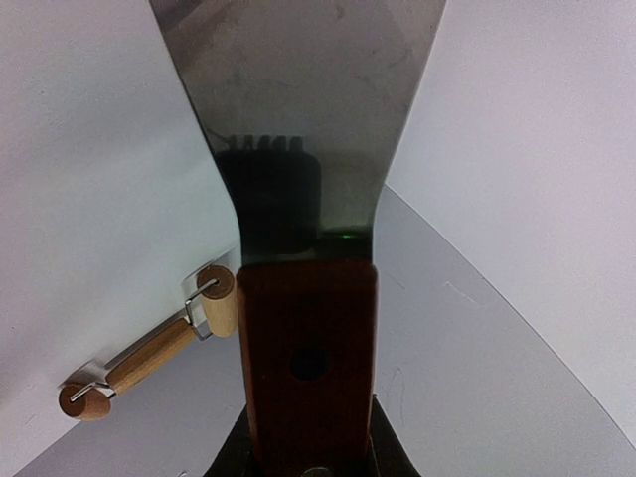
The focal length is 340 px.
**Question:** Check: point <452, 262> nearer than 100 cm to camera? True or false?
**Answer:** True.

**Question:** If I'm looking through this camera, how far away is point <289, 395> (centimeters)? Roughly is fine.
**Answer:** 6 cm.

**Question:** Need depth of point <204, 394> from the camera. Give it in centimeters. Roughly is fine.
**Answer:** 34 cm.

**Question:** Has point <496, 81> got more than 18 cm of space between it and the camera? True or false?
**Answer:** True.

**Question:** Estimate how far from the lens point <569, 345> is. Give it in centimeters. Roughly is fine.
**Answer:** 36 cm.

